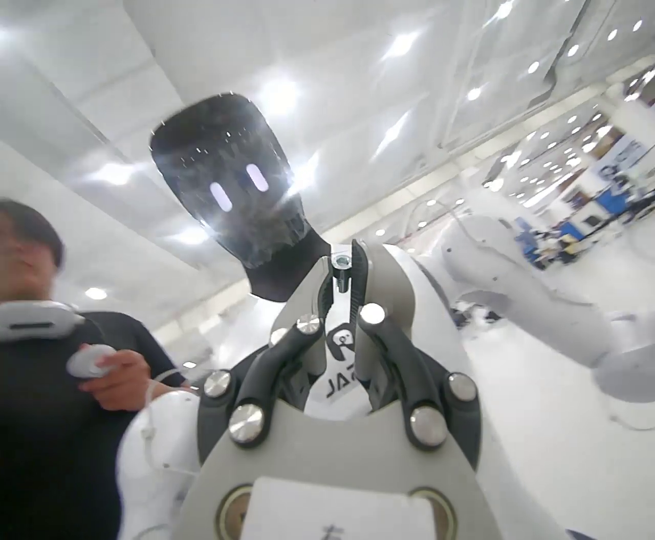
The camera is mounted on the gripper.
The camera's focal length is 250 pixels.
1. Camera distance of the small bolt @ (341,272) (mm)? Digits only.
118
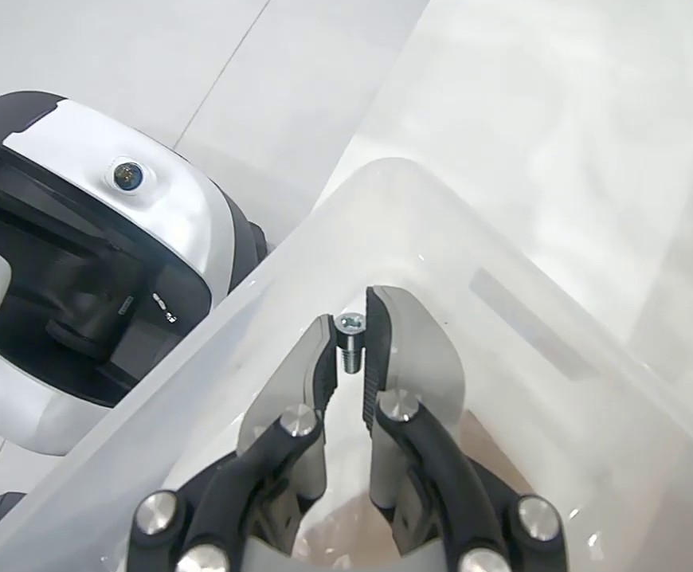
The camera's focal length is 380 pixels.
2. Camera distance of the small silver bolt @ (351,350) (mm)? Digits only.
114
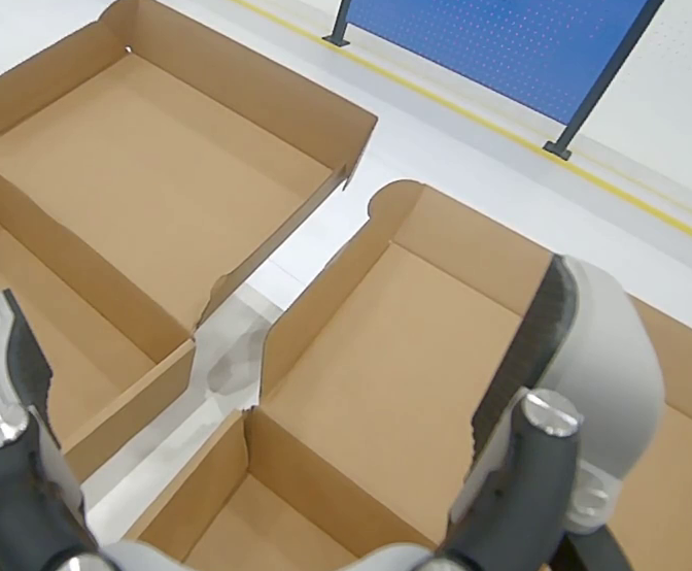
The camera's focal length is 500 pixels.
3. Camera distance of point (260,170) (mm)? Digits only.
468
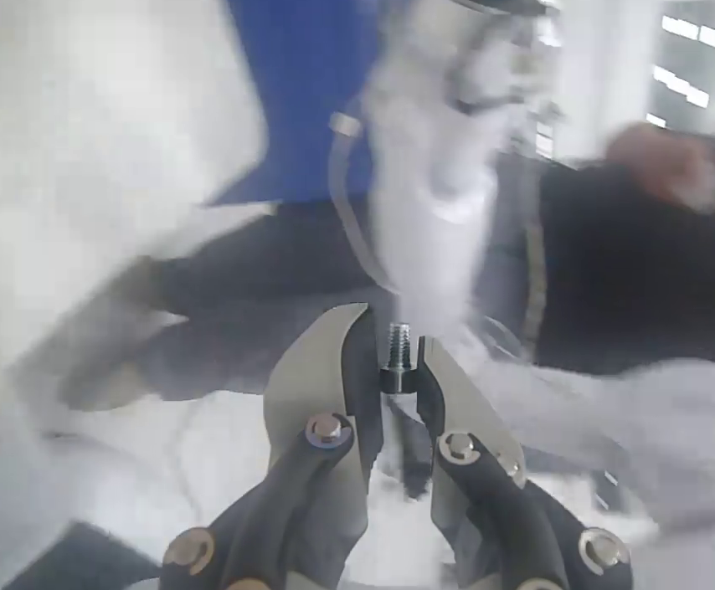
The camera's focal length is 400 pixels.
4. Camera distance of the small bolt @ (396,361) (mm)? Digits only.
134
